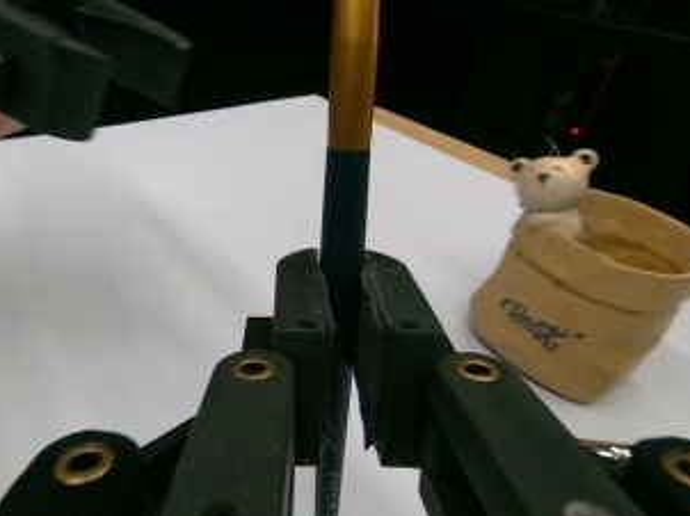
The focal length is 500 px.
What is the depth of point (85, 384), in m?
0.221
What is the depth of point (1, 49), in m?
0.119
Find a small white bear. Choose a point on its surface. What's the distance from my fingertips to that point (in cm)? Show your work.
Where the fingertips would meet: at (333, 303), depth ≈ 11.2 cm
Small white bear: at (551, 176), depth ≈ 20.5 cm
Ahead = object depth - fingertip depth = 20.5 - 11.2 = 9.3 cm
Right of the fingertips ≈ 9.8 cm
Down from the fingertips ≈ -4.7 cm
Distance = √(ahead² + right² + down²) = √(9.3² + 9.8² + (-4.7)²) = 14.3 cm
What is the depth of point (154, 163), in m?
0.415
